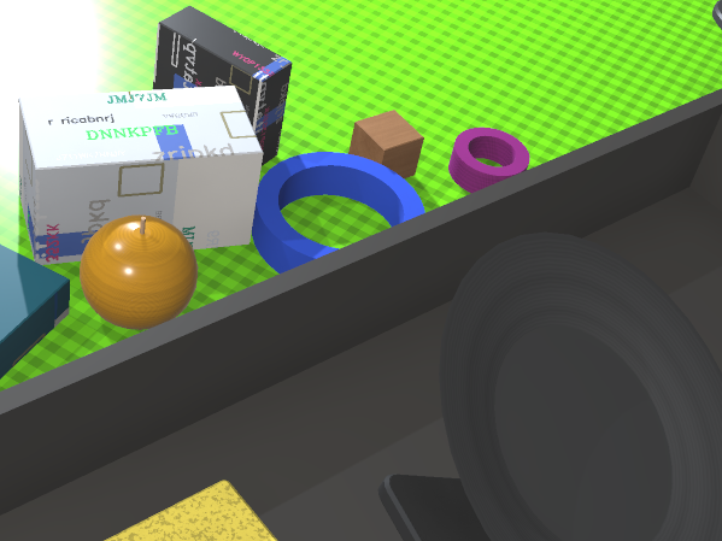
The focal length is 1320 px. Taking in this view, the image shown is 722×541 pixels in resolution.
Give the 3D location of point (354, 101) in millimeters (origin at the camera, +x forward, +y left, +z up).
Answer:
(907, 4, 116)

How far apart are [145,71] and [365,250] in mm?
282

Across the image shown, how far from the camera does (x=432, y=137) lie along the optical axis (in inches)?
35.12

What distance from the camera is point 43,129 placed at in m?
0.718

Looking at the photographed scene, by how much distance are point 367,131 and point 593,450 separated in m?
0.298

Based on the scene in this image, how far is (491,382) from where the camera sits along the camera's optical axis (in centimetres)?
58.6

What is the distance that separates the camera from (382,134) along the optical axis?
2.730ft

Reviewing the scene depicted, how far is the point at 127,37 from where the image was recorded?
916 mm

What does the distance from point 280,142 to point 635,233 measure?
0.777ft

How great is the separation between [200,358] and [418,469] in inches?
5.04

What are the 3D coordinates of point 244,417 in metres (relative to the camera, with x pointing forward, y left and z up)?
(0.684, 0.060, -0.076)

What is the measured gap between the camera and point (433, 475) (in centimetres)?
67.8

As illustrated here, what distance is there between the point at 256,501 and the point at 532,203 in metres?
0.243

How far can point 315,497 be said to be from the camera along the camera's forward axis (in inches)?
25.80

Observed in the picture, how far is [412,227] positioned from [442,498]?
184mm

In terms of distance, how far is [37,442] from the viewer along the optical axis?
1.969 ft

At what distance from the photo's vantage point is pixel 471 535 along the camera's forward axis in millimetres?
555

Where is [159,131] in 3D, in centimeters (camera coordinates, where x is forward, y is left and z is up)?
(73.4, 11.2, 7.7)
